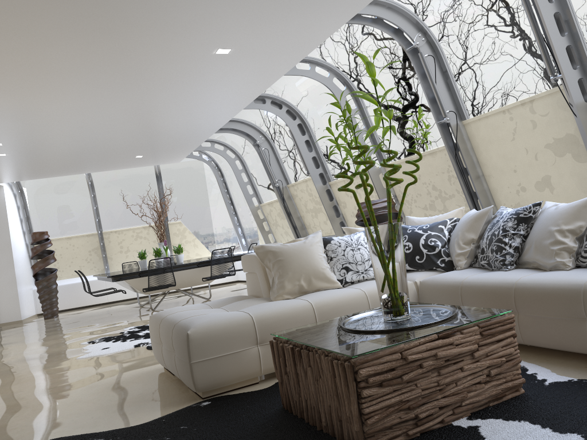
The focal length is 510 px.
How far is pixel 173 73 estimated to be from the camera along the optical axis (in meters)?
5.56

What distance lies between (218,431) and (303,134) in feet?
21.0

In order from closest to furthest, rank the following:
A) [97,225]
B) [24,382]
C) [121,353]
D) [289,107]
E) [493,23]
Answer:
1. [24,382]
2. [493,23]
3. [121,353]
4. [289,107]
5. [97,225]

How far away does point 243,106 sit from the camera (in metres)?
7.36

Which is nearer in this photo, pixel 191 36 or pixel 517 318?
pixel 517 318

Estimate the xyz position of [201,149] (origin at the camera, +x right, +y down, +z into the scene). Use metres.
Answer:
(-1.96, -1.50, 10.82)

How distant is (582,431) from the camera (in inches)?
79.8

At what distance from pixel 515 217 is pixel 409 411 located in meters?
1.99

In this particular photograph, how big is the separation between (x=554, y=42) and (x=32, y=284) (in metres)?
11.4

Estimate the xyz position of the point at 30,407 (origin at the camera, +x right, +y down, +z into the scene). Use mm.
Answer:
(-1935, 1375, 3735)

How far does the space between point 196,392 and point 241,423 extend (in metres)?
0.63

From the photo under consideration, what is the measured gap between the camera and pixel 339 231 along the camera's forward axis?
28.0 feet

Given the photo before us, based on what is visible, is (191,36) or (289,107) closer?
(191,36)

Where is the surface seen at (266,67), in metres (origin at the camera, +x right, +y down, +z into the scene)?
(-0.31, -1.75, 5.83)

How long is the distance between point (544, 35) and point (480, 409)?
11.1ft

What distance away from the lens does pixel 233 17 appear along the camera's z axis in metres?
4.41

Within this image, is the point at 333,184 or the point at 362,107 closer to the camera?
the point at 362,107

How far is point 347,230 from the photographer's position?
4.65m

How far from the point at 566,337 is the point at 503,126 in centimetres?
292

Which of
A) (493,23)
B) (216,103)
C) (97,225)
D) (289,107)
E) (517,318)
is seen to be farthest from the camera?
(97,225)

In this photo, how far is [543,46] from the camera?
14.2ft

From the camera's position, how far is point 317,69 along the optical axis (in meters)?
7.05

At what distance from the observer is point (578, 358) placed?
116 inches
